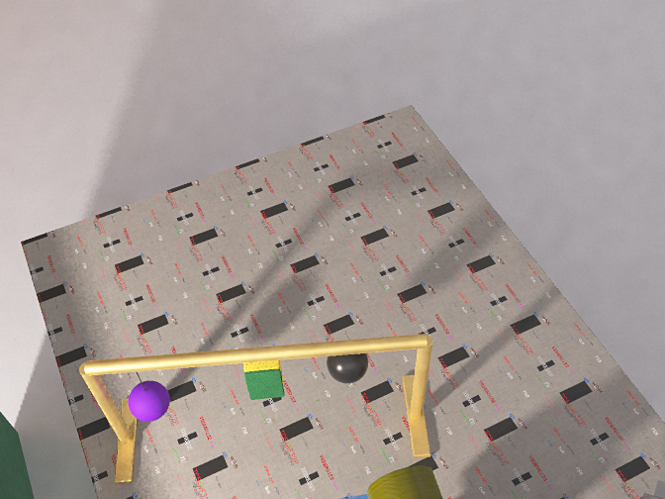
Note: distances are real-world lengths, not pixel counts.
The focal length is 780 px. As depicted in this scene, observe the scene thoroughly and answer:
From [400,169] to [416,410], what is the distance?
62.9cm

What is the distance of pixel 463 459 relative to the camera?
54.09 inches

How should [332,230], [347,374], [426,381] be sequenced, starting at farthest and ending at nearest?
[332,230] > [426,381] > [347,374]

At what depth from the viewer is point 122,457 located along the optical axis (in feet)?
4.54

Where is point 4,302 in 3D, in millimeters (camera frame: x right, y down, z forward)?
(-1042, 168, 2510)

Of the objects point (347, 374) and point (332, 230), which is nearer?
point (347, 374)

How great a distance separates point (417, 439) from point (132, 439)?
50.8 centimetres

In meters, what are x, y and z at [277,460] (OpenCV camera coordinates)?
(-0.097, 0.373, 1.383)

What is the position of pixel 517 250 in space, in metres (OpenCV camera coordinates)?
(0.392, 0.003, 1.650)

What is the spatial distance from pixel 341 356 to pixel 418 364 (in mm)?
132

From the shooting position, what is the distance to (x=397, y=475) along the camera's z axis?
1.04 m

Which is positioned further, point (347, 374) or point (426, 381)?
point (426, 381)

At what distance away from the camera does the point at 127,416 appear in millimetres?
1431

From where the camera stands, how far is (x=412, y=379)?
4.787ft

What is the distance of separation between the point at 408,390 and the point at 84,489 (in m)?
1.13

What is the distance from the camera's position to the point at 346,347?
1.20m

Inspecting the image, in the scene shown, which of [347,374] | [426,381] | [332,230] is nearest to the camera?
[347,374]

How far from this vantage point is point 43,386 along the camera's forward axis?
2.32m

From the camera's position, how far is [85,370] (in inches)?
46.91

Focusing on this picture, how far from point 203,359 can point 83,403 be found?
0.40 meters

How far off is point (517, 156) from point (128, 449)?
1908 mm

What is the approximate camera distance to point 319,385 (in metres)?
1.47
